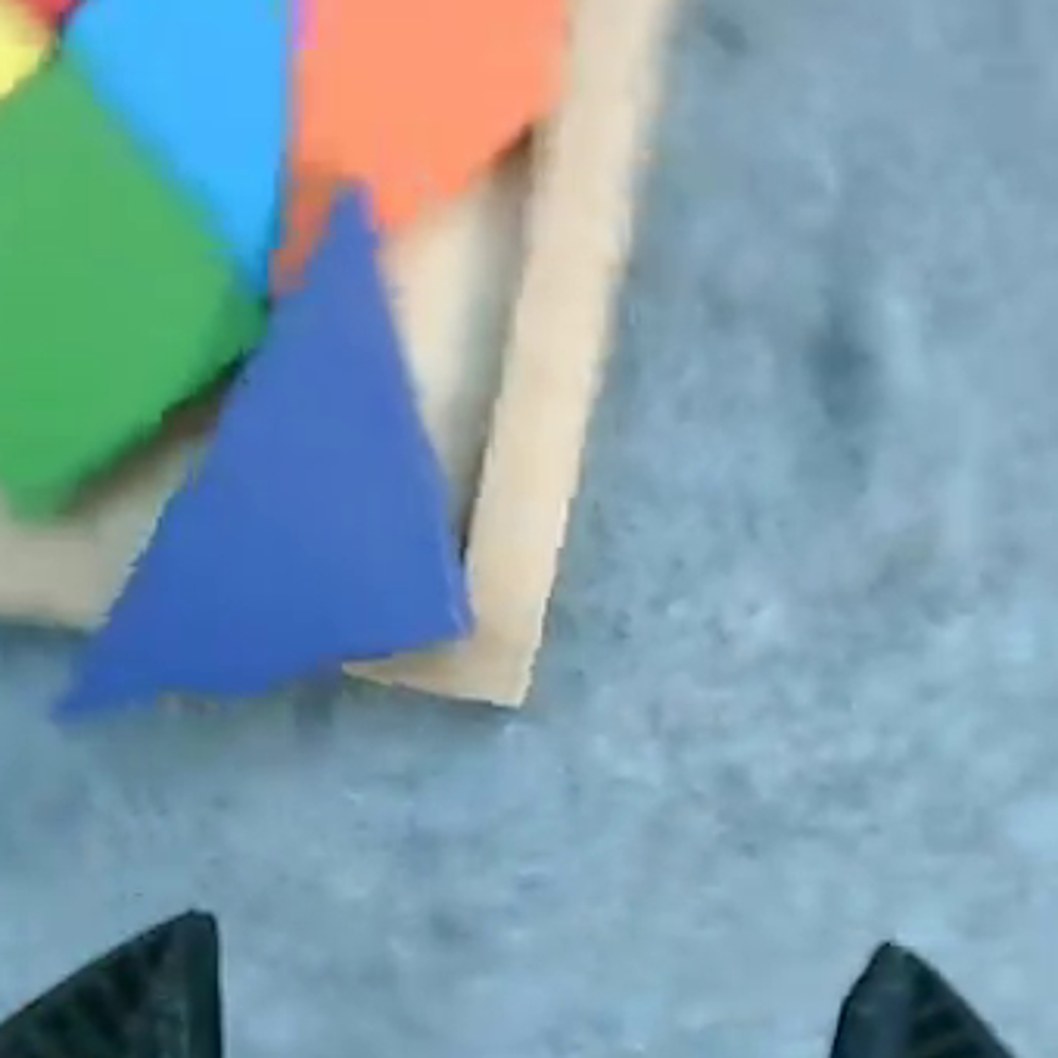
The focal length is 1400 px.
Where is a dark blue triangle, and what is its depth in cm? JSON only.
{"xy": [303, 555], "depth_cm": 14.9}
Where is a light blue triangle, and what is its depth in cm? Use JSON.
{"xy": [185, 42], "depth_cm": 14.3}
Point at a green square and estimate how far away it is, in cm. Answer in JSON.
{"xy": [54, 290], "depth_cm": 15.1}
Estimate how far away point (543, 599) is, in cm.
15.8
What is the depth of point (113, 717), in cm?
17.5
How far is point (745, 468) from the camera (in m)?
0.160
